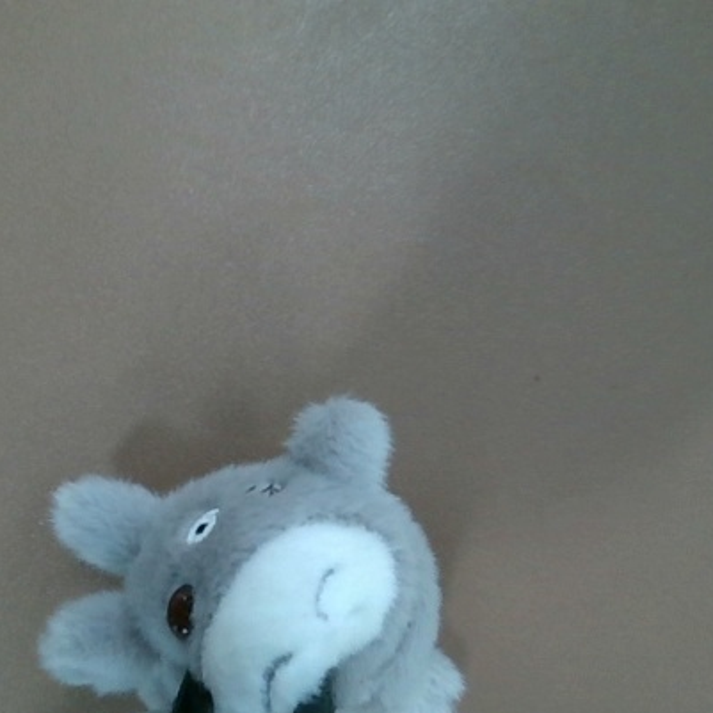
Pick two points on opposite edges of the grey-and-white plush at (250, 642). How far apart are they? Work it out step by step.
True span ≈ 8.5 cm
Edge pixels: (94, 691), (440, 583)
Apparent span = sqrt((440 - 94)^2 + (691 - 583)^2) = 362 px
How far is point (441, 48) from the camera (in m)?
0.186
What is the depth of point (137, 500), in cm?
17.8
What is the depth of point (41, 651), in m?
0.161
